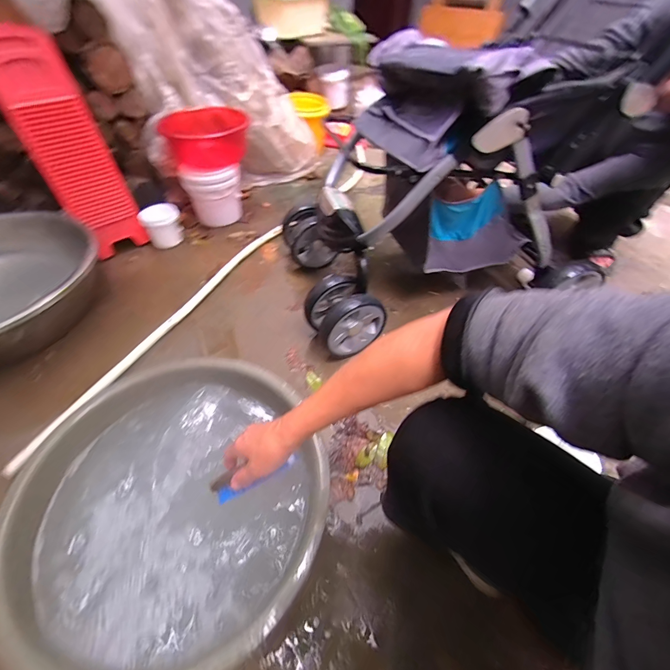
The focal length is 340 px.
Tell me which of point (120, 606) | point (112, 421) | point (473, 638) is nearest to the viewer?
point (120, 606)

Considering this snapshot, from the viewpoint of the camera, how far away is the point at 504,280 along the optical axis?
1187 millimetres

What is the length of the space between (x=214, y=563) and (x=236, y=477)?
20.5cm

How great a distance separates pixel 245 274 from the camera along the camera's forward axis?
121.2 centimetres

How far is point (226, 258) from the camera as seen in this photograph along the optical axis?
134.9cm

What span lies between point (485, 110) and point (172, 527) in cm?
91.8

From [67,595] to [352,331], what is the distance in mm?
713

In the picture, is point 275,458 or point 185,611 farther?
point 185,611

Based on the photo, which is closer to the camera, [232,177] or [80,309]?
[80,309]

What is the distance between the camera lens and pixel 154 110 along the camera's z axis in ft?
4.109

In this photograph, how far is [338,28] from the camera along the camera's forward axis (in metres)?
1.744

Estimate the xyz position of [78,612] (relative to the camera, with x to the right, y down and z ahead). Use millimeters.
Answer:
(-361, 389, 477)

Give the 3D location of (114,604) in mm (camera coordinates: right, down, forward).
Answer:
(-318, 388, 490)

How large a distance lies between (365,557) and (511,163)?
0.877 meters

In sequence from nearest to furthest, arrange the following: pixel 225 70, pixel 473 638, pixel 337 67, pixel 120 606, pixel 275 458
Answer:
pixel 275 458 → pixel 120 606 → pixel 473 638 → pixel 225 70 → pixel 337 67

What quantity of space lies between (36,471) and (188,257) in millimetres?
933

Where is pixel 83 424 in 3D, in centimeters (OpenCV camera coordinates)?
(-47.1, 16.6, 62.8)

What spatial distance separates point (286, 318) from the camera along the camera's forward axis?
110.0cm

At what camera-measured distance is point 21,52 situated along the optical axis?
88.2 centimetres

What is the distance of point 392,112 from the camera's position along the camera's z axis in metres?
0.808

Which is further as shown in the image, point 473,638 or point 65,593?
point 473,638

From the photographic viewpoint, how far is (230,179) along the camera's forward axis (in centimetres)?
131.4

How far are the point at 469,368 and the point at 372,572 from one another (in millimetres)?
535
